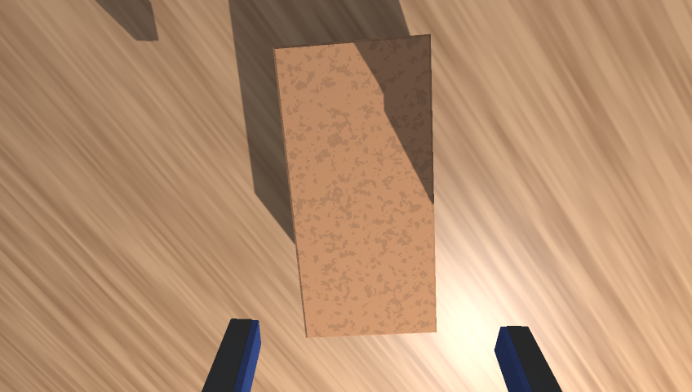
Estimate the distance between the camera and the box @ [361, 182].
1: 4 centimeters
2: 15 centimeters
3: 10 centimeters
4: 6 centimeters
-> 2
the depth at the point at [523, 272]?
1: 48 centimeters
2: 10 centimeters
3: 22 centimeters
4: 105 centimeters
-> 3
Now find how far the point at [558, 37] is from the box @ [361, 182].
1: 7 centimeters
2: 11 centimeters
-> 2
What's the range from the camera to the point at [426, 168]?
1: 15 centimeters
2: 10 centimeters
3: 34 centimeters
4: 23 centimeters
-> 1
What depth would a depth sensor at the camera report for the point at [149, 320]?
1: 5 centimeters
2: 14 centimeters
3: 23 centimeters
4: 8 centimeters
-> 3
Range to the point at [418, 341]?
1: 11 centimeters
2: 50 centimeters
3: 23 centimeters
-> 3
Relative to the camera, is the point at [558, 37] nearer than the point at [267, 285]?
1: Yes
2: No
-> 1
